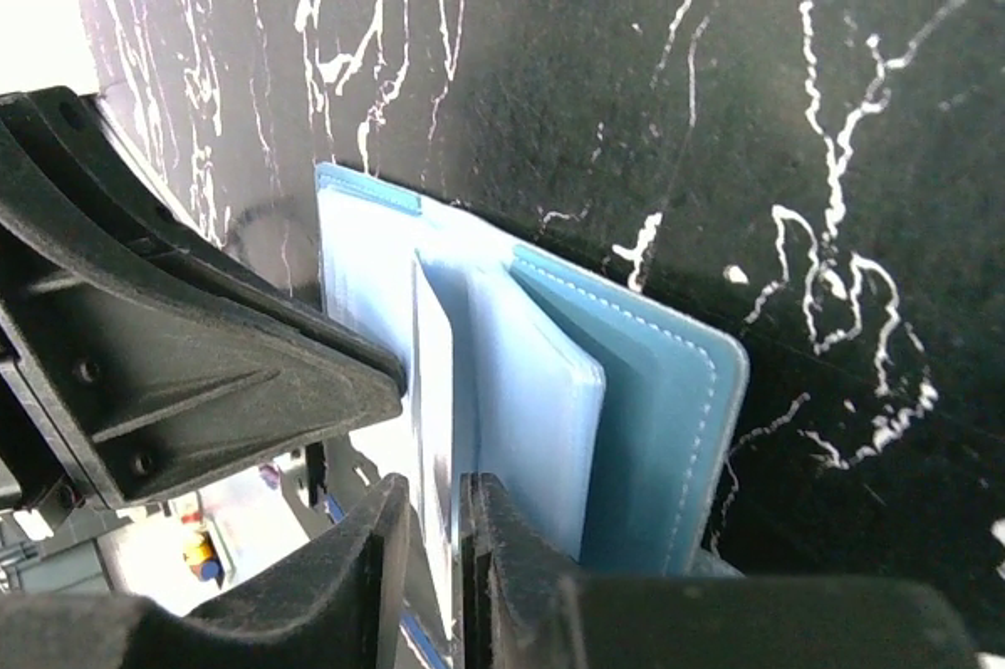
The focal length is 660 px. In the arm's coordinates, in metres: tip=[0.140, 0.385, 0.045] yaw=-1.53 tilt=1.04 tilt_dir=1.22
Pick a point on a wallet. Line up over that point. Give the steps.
Wallet: at (562, 384)
Spot straight below the gripper: (491, 460)
Offset right in the picture ~ 0.027 m
Offset up in the picture ~ 0.035 m
Picture right, in the arm's axes = (cos(yaw), sin(yaw)) = (cos(-1.53), sin(-1.53)) = (0.041, -0.999)
Picture up, in the arm's axes = (-sin(yaw), cos(yaw)) = (0.999, 0.041)
Move = offset right * picture right + offset up * picture up = 0.027 * (0.041, -0.999) + 0.035 * (0.999, 0.041) = (0.036, -0.026) m
Target = tip + move = (0.140, 0.385) + (0.036, -0.026) = (0.176, 0.359) m
Length of the move = sqrt(0.036**2 + (-0.026)**2) = 0.044 m
Lined up already (within 0.02 m)? 0.044 >= 0.02, so no
